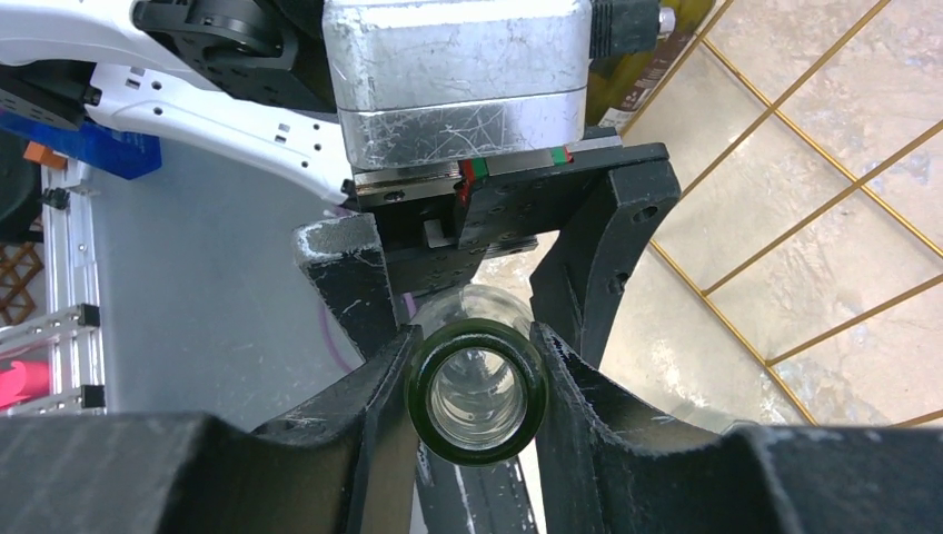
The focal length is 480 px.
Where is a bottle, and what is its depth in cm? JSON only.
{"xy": [476, 377], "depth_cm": 11.7}
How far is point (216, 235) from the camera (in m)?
0.629
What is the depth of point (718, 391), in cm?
46.5
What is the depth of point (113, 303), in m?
0.648
